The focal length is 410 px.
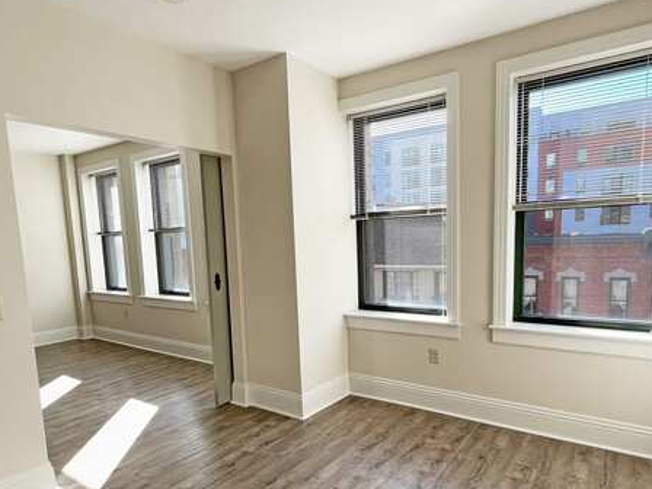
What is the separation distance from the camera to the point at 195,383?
4.00 meters

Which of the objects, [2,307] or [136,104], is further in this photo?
[136,104]

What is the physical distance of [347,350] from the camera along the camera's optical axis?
3.61 metres

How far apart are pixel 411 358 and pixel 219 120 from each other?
2429 millimetres

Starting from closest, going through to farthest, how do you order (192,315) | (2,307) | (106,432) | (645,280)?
(2,307) → (645,280) → (106,432) → (192,315)

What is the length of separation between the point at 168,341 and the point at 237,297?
2.15 meters

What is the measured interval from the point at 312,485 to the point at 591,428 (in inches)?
71.3

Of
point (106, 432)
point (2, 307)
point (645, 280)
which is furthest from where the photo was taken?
point (106, 432)

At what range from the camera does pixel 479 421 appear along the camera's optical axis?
2969 millimetres

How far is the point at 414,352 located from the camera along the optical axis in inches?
129

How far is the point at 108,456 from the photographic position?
270cm

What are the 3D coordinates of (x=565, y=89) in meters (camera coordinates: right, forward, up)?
(1.55, 2.70, 1.00)

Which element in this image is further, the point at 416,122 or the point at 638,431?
the point at 416,122

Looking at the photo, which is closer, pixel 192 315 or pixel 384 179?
pixel 384 179

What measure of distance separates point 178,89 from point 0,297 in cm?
173

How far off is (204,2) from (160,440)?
9.32 ft

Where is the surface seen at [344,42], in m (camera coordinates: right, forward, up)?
(0.13, 2.89, 1.38)

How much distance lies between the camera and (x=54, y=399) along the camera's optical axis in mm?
3719

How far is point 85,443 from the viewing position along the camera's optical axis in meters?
2.88

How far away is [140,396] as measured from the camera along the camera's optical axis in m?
3.71

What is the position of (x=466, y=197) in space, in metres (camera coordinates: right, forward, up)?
(1.02, 2.98, 0.34)

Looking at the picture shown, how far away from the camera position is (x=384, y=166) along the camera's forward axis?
3496 millimetres

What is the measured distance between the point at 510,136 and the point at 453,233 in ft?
2.49
